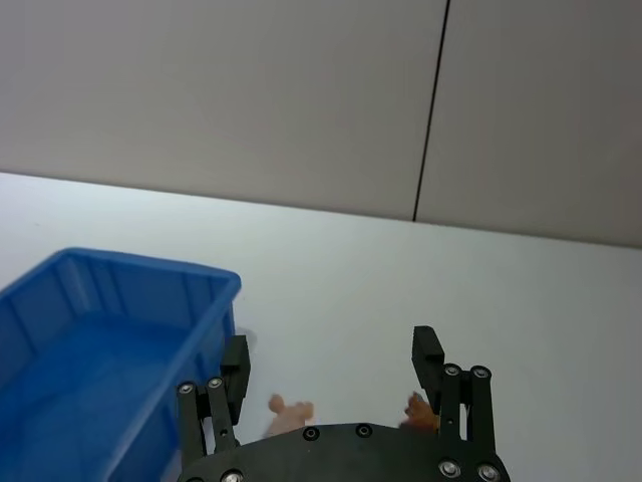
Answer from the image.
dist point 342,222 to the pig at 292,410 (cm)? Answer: 34 centimeters
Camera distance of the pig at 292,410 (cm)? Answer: 26 centimeters
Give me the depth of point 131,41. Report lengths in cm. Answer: 53 centimeters
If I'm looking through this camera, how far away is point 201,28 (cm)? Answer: 51 centimeters
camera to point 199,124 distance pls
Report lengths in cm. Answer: 57 centimeters
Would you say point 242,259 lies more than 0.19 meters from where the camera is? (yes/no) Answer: yes
